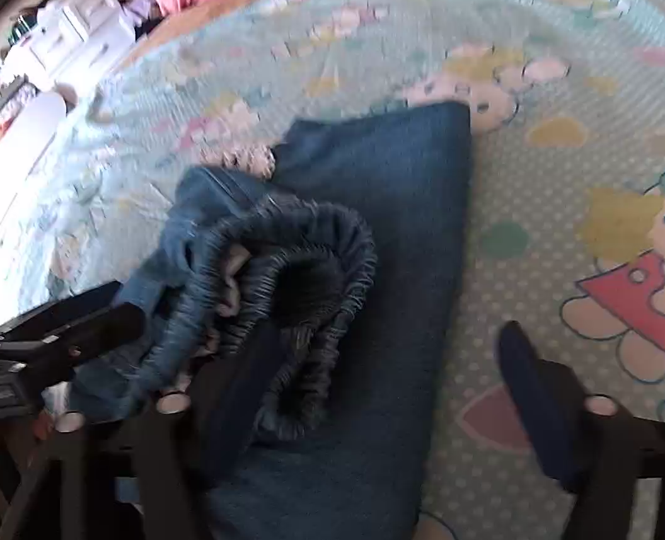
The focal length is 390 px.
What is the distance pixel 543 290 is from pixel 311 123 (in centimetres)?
15.8

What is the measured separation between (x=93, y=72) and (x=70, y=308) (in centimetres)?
159.0

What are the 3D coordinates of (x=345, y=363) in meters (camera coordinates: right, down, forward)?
(0.004, 0.035, 0.141)

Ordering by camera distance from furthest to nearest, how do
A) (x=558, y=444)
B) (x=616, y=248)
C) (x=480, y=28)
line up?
(x=480, y=28)
(x=616, y=248)
(x=558, y=444)

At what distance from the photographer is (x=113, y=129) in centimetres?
47.1

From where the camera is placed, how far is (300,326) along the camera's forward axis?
0.136 metres

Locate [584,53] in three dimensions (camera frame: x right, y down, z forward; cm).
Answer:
(16.1, -14.0, 18.3)

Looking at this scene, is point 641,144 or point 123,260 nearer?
point 641,144

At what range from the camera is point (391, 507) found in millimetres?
113

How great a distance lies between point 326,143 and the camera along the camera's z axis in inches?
7.77

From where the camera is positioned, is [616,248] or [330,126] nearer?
[616,248]

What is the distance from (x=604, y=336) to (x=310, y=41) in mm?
368

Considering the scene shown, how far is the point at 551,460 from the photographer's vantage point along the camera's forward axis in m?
0.065

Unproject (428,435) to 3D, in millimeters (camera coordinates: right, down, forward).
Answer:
(32, 59, 124)

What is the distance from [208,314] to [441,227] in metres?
0.097

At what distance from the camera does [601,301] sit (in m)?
0.116

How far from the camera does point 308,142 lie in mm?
202

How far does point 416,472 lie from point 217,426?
0.078m

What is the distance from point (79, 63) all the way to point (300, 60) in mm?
1500

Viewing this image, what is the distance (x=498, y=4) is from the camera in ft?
0.810

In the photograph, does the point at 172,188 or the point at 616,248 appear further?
the point at 172,188

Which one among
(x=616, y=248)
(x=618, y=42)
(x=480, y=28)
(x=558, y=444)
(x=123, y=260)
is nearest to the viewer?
(x=558, y=444)

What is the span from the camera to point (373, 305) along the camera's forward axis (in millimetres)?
147
